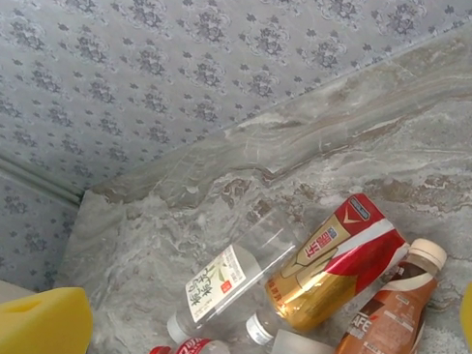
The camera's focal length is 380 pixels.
**If the centre marker had to be moved to sit on the brown coffee bottle seen at (386, 324), should the marker go left or right?**
right

**To come at the gold-and-red bottle seen at (334, 261) from its side facing away from the gripper, should you approach it from its left or right, in the camera's view?**
right

**To crop the brown coffee bottle seen at (386, 324) out of the photo while keeping the gold-and-red bottle seen at (334, 261), which edge should you trim from: top or bottom?**
bottom

